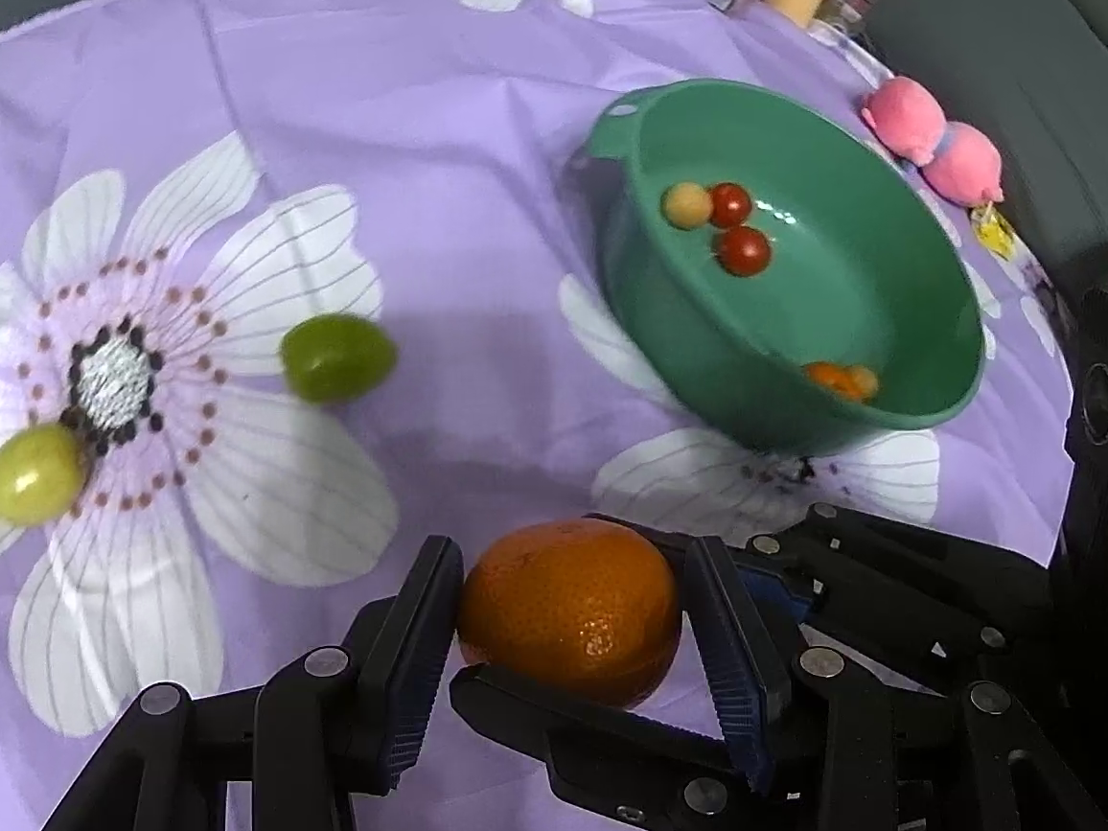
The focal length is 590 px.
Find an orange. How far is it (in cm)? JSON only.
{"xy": [584, 586], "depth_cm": 10.2}
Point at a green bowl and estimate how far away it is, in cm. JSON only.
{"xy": [852, 317], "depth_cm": 32.7}
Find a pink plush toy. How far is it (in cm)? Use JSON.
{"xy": [965, 167], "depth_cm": 49.3}
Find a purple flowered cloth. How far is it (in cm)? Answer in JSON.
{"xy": [392, 126], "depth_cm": 28.4}
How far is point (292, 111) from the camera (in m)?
0.271
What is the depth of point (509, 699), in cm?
8.8
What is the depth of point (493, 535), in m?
0.211
